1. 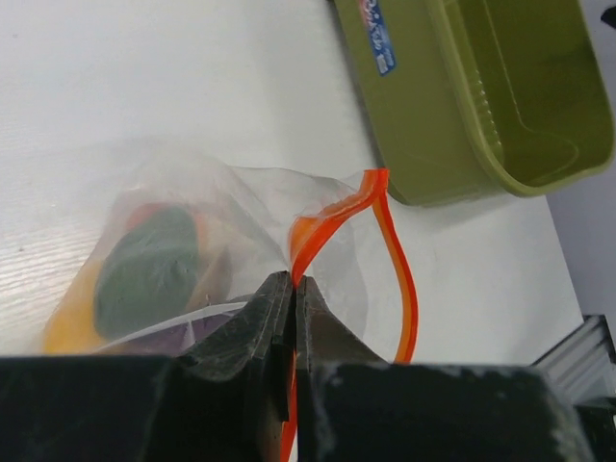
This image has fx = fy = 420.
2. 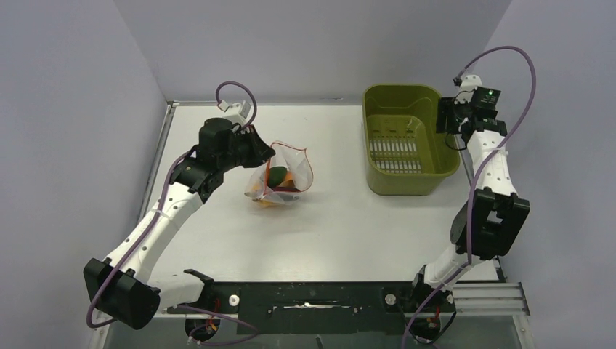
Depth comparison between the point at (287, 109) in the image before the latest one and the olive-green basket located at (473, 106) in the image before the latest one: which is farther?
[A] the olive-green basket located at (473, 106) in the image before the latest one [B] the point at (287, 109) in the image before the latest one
[B]

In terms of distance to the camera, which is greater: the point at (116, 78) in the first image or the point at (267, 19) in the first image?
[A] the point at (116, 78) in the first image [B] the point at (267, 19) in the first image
[B]

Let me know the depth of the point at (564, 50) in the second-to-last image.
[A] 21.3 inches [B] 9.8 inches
[A]

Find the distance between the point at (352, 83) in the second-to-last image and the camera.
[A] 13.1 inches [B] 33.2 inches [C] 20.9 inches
[C]

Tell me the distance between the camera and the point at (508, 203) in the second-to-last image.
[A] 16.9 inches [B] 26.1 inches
[B]

